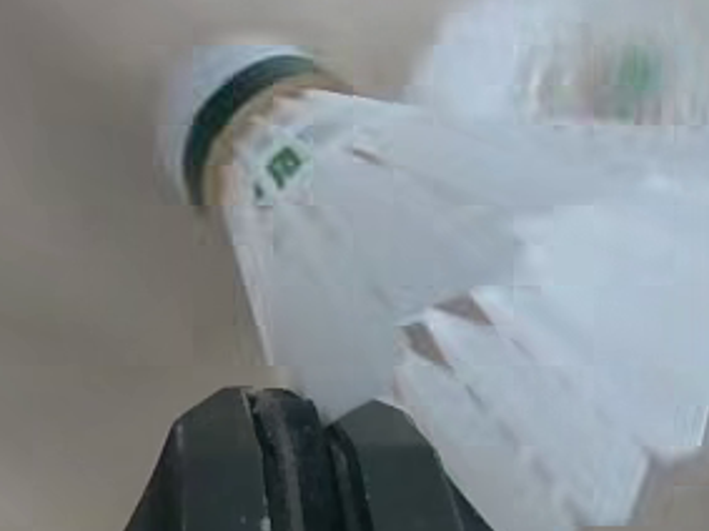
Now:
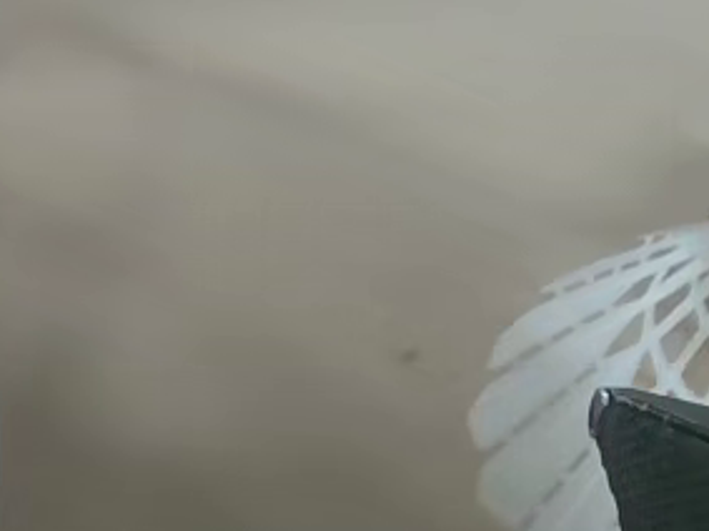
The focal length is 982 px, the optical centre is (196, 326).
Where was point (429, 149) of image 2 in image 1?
out of view
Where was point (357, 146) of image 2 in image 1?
out of view
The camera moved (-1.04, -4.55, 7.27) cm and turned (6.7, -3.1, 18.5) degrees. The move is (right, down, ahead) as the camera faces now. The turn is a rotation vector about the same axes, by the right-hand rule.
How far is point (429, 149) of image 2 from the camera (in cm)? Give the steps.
In image 1: out of view, so can't triangulate
Depth by eye ~ 19.2 cm
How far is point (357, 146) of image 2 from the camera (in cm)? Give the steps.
In image 1: out of view, so can't triangulate
Depth by eye ~ 19.4 cm
